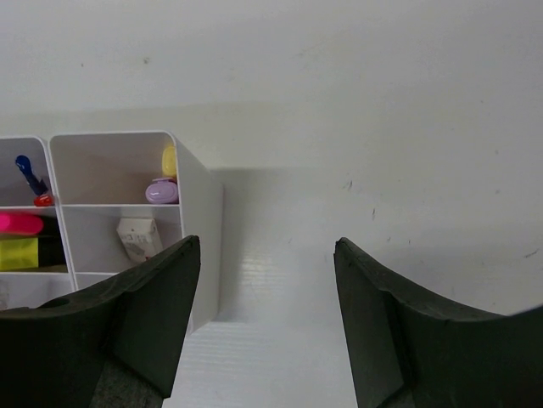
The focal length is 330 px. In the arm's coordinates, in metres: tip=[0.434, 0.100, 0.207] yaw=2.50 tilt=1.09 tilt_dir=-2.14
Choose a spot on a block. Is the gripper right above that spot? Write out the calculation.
Block: pixel (140, 239)
Spot straight below the gripper: (299, 261)
Offset right in the image: about -0.140 m
Offset up in the image: about 0.017 m
Image right, in the arm's axes = (cos(yaw), sin(yaw)) = (cos(2.50), sin(2.50)) = (-0.801, 0.598)
Image up, in the arm's axes = (-sin(yaw), cos(yaw)) = (-0.598, -0.801)
Move = offset right * image right + offset up * image up = -0.140 * (-0.801, 0.598) + 0.017 * (-0.598, -0.801) = (0.102, -0.097) m
Goal = tip + move = (0.434, 0.100) + (0.102, -0.097) = (0.536, 0.003) m
Length of the move = sqrt(0.102^2 + (-0.097)^2) = 0.141 m
Lined up (within 0.02 m)? 0.141 >= 0.02, so no
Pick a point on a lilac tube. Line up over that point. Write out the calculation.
Lilac tube: pixel (160, 191)
Spot straight below the gripper: (299, 261)
Offset right in the image: about -0.087 m
Offset up in the image: about 0.043 m
Image right, in the arm's axes = (cos(yaw), sin(yaw)) = (cos(2.50), sin(2.50)) = (-0.801, 0.598)
Image up, in the arm's axes = (-sin(yaw), cos(yaw)) = (-0.598, -0.801)
Move = offset right * image right + offset up * image up = -0.087 * (-0.801, 0.598) + 0.043 * (-0.598, -0.801) = (0.044, -0.086) m
Goal = tip + move = (0.434, 0.100) + (0.044, -0.086) = (0.478, 0.014) m
Length of the move = sqrt(0.044^2 + (-0.086)^2) = 0.097 m
Lined up to begin with (within 0.02 m)? 0.097 >= 0.02, so no
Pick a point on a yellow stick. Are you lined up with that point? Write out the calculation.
Yellow stick: pixel (170, 159)
Spot straight below the gripper: (299, 261)
Offset right in the image: about -0.083 m
Offset up in the image: about 0.066 m
Image right, in the arm's axes = (cos(yaw), sin(yaw)) = (cos(2.50), sin(2.50)) = (-0.801, 0.598)
Image up, in the arm's axes = (-sin(yaw), cos(yaw)) = (-0.598, -0.801)
Move = offset right * image right + offset up * image up = -0.083 * (-0.801, 0.598) + 0.066 * (-0.598, -0.801) = (0.027, -0.103) m
Goal = tip + move = (0.434, 0.100) + (0.027, -0.103) = (0.461, -0.003) m
Length of the move = sqrt(0.027^2 + (-0.103)^2) = 0.106 m
Lined up (within 0.02 m)? 0.106 >= 0.02, so no
